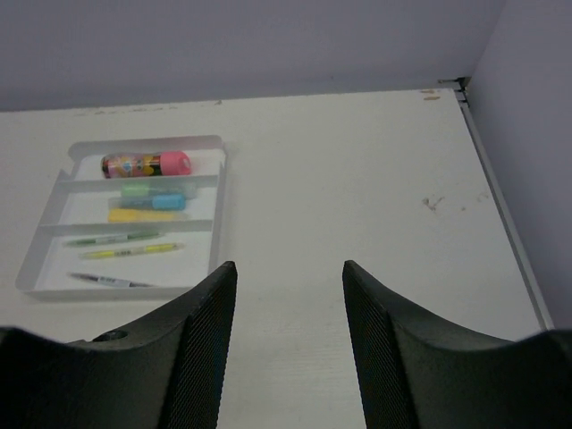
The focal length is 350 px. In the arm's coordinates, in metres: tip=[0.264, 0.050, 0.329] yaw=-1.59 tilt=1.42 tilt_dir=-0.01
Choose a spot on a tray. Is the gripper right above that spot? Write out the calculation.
Tray: pixel (220, 192)
Going straight down, the gripper lands at: (310, 372)
Error right in the image ≈ -0.132 m
Error up in the image ≈ 0.257 m
Image right, in the arm's axes = (cos(yaw), sin(yaw)) = (cos(-1.59), sin(-1.59)) = (-0.019, -1.000)
Image up, in the arm's axes = (-sin(yaw), cos(yaw)) = (1.000, -0.019)
Move = error right × image right + error up × image up = -0.132 × (-0.019, -1.000) + 0.257 × (1.000, -0.019) = (0.260, 0.127) m
New position = tip + move = (0.264, 0.050) + (0.260, 0.127) = (0.524, 0.177) m
Length of the move = √(0.260² + 0.127²) = 0.289 m
Lined up (within 0.02 m)? 0.289 ≥ 0.02, so no
